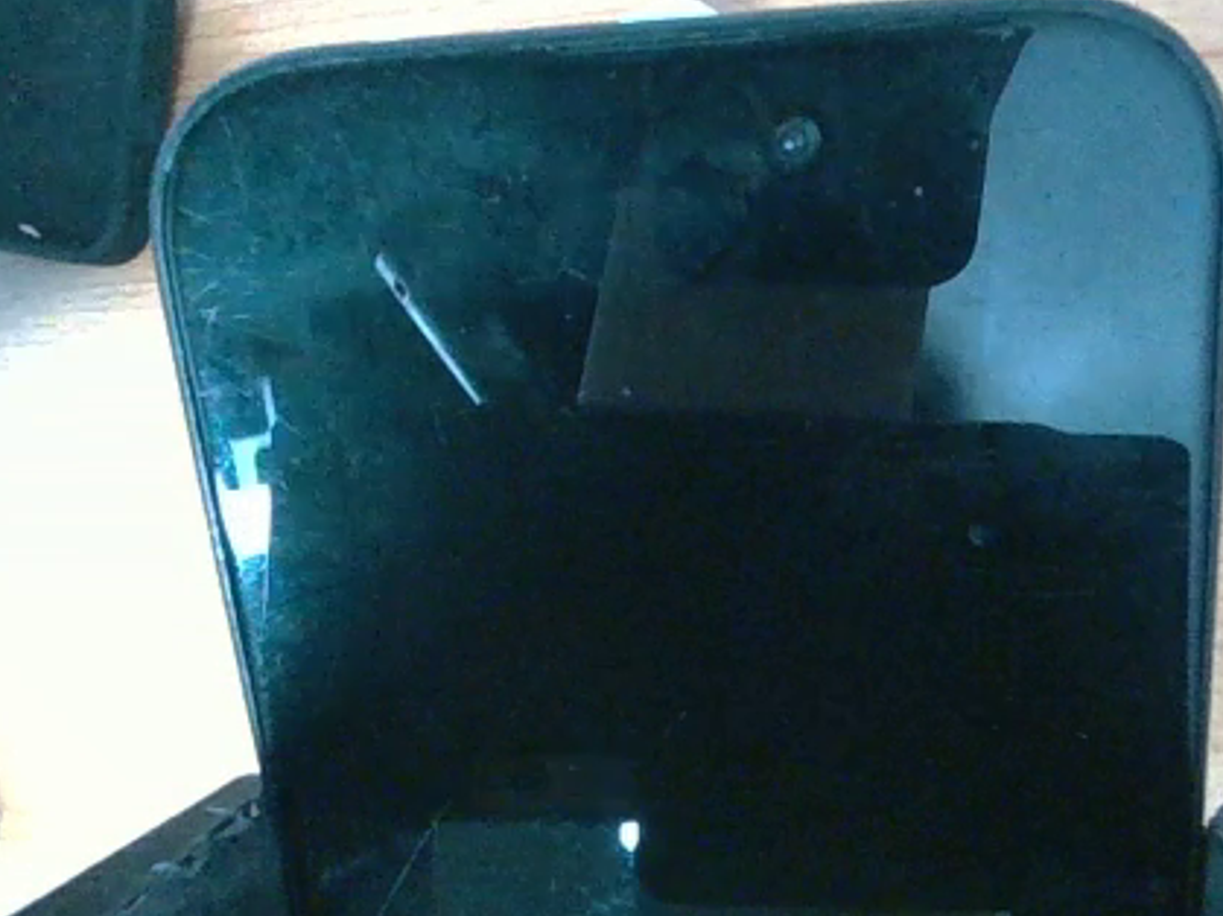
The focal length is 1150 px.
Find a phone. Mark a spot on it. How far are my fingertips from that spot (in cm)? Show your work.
Where the fingertips would meet: at (749, 838), depth ≈ 9.6 cm
Phone: at (722, 587), depth ≈ 8.2 cm
Forward = object depth − fingertip depth = 8.2 − 9.6 = -1.4 cm
Right of the fingertips ≈ -0.2 cm
Down from the fingertips ≈ -2.3 cm
Total distance = √(forward² + right² + down²) = √((-1.4)² + (-0.2)² + (-2.3)²) = 2.7 cm
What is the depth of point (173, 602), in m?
0.27
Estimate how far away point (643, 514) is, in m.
0.08
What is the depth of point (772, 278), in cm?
7.7
